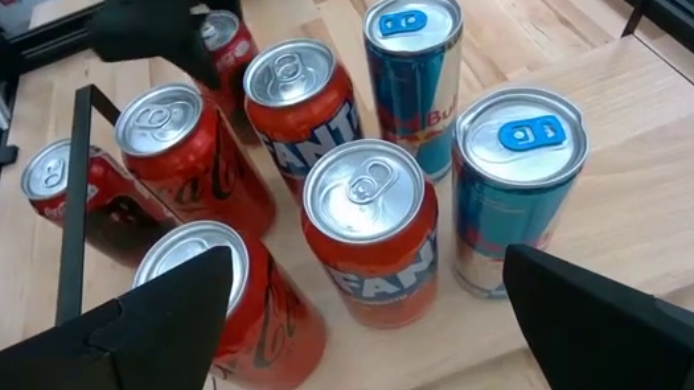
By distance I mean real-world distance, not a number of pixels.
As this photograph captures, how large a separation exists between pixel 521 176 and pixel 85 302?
0.383 m

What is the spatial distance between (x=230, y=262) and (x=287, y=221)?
0.761 ft

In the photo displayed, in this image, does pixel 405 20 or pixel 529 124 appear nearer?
pixel 529 124

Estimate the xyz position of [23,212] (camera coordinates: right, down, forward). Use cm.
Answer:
(-35.2, 1.9, 45.0)

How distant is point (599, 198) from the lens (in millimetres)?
301

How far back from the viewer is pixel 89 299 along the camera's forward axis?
0.379 m

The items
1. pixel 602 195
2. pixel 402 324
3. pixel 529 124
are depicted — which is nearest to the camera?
pixel 529 124

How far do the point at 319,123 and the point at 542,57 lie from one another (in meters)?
0.304

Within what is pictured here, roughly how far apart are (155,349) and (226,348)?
0.118 metres

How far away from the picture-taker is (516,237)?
20.1 centimetres

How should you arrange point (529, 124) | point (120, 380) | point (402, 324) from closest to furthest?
point (120, 380) → point (529, 124) → point (402, 324)

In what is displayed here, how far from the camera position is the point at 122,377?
0.061 meters

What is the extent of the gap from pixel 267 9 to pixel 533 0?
325 mm

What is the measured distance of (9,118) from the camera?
0.542m

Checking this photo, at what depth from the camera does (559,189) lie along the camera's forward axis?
173 millimetres

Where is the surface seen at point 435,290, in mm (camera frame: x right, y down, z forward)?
(55, 59, 269)

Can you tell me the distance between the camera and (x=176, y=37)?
25.8cm

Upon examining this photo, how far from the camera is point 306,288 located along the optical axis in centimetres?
30.6

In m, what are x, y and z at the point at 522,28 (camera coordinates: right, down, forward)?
(0.188, -0.178, 0.461)

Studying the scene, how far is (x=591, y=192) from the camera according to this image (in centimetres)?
30.4

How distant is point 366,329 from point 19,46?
64.7cm

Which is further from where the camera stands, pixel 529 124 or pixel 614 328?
pixel 529 124

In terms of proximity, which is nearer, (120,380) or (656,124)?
(120,380)
